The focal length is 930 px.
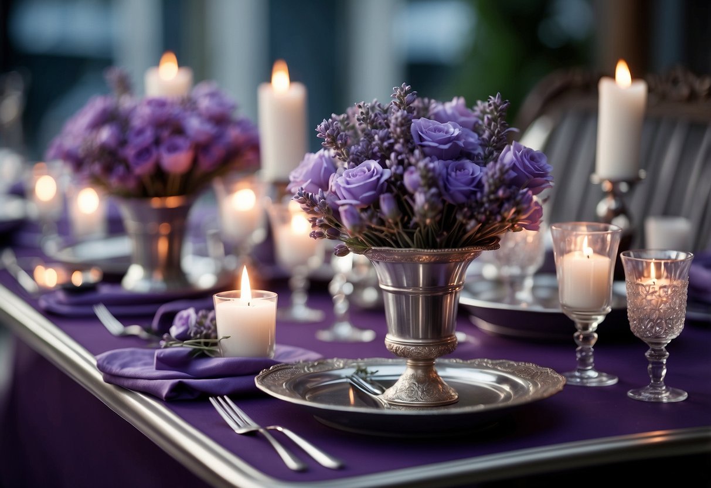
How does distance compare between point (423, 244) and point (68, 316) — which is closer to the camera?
point (423, 244)

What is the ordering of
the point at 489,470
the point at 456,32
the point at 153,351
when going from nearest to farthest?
1. the point at 489,470
2. the point at 153,351
3. the point at 456,32

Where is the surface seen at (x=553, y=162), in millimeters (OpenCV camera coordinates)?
(561, -231, 2619)

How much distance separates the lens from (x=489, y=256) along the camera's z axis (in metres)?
1.85

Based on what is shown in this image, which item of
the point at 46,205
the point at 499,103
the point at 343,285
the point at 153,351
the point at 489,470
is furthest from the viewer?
the point at 46,205

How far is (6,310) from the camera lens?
174cm

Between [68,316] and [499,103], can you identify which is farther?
[68,316]

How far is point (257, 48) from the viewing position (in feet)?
22.5

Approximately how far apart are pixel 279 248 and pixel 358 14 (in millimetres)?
5624

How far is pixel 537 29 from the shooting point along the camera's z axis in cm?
520

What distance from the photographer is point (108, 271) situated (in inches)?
76.0

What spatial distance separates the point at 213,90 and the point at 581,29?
4.07 meters

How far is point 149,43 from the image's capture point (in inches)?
264

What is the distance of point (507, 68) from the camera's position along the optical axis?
518 cm

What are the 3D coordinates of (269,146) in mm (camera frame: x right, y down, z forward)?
(-171, -194, 1837)

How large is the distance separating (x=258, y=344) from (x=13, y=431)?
132 centimetres

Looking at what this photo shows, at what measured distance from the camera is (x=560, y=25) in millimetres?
5234

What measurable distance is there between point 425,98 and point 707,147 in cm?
129

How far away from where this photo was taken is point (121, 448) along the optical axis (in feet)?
5.18

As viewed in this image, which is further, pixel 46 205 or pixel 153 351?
pixel 46 205

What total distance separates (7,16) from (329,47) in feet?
7.55

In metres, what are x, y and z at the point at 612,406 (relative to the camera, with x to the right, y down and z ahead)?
(0.30, 0.19, 1.08)

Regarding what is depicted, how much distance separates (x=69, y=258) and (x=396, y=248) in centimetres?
119
